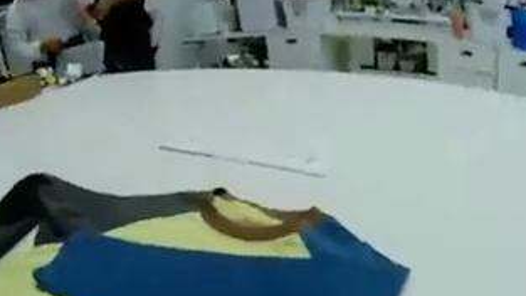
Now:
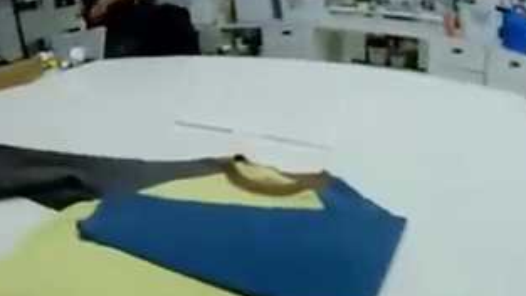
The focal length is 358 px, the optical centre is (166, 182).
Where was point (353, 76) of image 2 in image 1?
[356, 86]
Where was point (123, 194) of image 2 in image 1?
[87, 236]
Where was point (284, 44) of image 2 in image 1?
[290, 53]
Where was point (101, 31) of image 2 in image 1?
[100, 45]
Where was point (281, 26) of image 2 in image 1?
[286, 34]
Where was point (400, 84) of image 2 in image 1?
[406, 93]
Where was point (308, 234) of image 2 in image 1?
[288, 292]
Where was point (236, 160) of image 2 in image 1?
[215, 195]
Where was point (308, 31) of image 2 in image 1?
[314, 38]
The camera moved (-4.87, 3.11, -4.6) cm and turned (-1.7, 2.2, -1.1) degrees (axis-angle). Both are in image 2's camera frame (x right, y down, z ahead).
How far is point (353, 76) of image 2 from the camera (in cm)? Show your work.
Match in image 1: (356, 86)
Lens distortion: too large to triangulate
Depth: about 79.2 cm
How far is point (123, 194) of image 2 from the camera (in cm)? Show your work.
Match in image 1: (87, 236)
Lens distortion: small
Without the rotation = (87, 236) rotated by (1.7, -2.2, 1.1) degrees = (72, 224)
Parallax in x = 72 - 123 = -51 px
Pixels from centre = 72 - 166 = -94 px
Depth = (focal length * move right - pixels from centre * move ahead) / parallax = (358 * (-4.87) - (-94) * (-4.6)) / (-51) = (-1743.46 - 432.4) / (-51) = -2175.86 / (-51) = 42.7 cm
